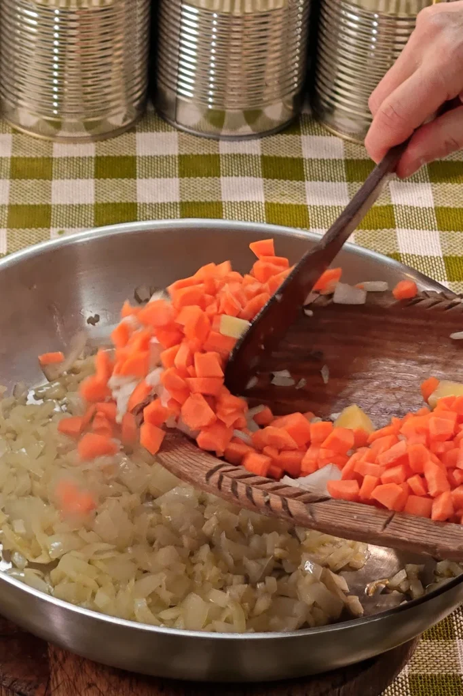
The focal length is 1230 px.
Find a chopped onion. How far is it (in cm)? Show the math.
Pixel: (316, 480)
Edges: (280, 482), (341, 475)
Size in the image = √((341 - 280)² + (482 - 475)²) = 61 px
True size ≈ 2.8 cm
Depth = focal length · true size / size in the image = 1230 · 2.8 / 61 = 56.5 cm
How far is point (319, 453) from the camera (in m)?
0.57
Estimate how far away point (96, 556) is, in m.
0.56
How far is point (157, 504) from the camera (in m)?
0.60
